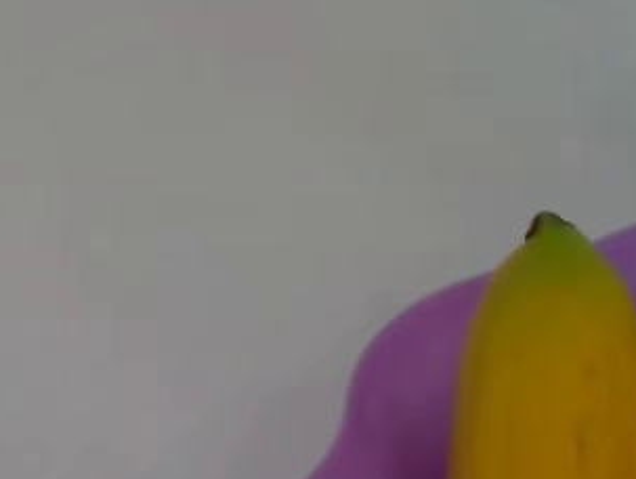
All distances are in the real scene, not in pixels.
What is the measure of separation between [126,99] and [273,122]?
0.144 ft

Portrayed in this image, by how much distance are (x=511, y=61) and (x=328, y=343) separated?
0.351 ft

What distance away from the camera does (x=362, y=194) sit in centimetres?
34.0

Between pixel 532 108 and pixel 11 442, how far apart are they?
0.540 feet

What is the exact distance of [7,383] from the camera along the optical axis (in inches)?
12.26

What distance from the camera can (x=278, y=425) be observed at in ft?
0.988

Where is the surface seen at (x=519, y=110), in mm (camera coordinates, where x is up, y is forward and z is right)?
(36, 355, 56)

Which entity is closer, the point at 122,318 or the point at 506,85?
the point at 122,318

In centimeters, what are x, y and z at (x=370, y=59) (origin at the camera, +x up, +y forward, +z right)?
(5.2, 37.0, 1.5)

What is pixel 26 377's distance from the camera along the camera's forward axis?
312 millimetres

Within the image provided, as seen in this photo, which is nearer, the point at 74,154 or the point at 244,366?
the point at 244,366

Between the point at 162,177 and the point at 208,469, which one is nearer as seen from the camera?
the point at 208,469

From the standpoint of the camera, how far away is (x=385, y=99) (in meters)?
0.360

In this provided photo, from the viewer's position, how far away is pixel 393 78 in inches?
14.36

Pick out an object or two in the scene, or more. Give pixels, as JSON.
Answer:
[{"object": "banana", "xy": [559, 459]}]

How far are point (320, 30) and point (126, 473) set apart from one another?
14.9 centimetres

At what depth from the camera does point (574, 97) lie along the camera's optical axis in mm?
357

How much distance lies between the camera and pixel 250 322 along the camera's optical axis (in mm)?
318
